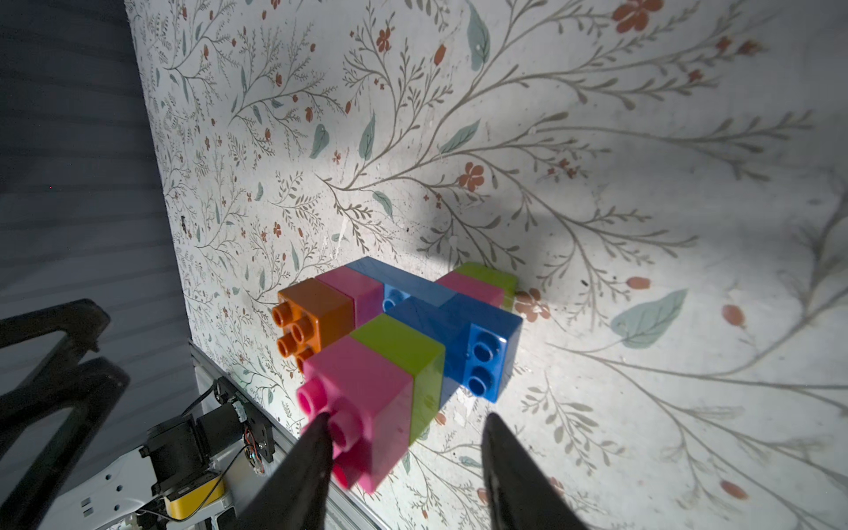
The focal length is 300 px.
**Tell me which way, left or right, the TCP should go for the pink brick at [366, 395].**
Left.

**How far is the pink brick at [366, 395] displaced vertically from the end effector's aim, in the end effector frame? Answer in mm. No need to be exact.**
Up by 15 mm.

